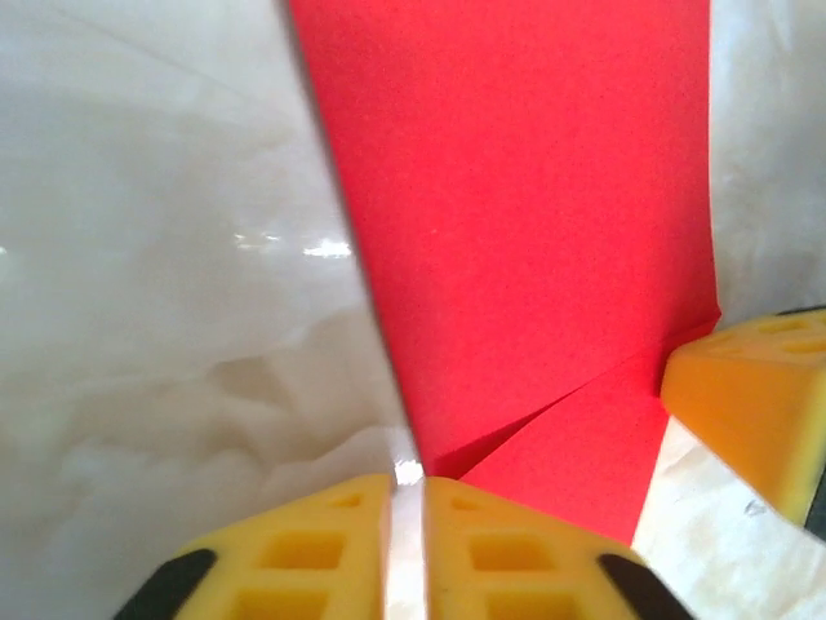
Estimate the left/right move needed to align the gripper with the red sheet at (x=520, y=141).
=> Compared with the fingertips, the red sheet at (x=520, y=141) sits off to the side by 22 mm right.
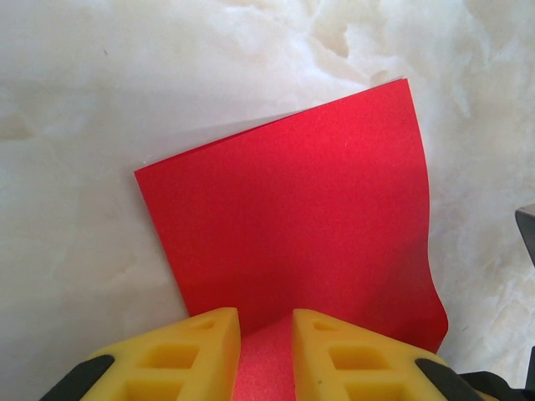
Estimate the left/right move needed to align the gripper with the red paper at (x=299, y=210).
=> Compared with the fingertips, the red paper at (x=299, y=210) sits off to the side by 10 mm right.
